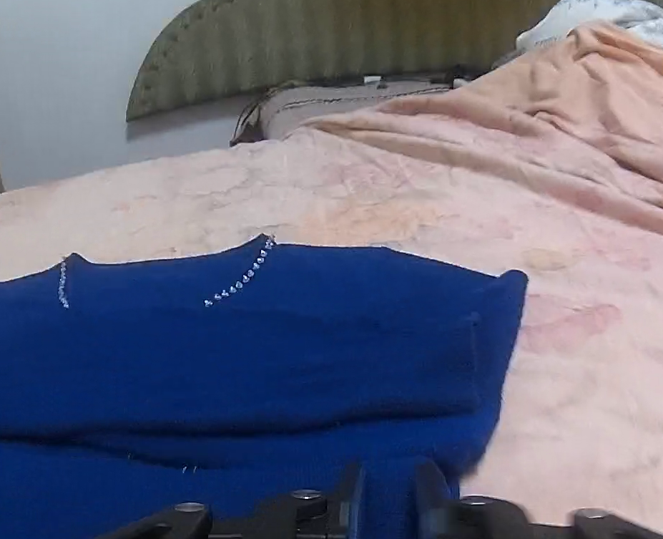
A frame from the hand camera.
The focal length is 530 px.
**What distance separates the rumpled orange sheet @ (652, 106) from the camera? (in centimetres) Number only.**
53.5

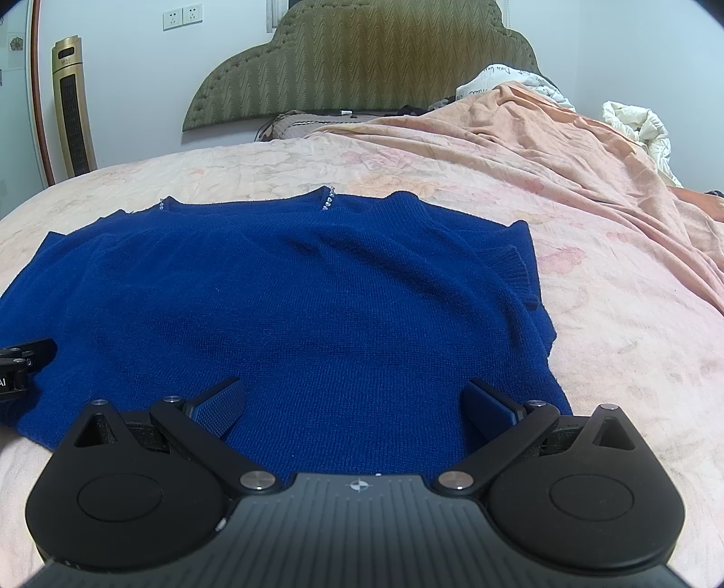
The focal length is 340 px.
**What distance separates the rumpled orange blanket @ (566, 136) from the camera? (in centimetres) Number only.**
50.2

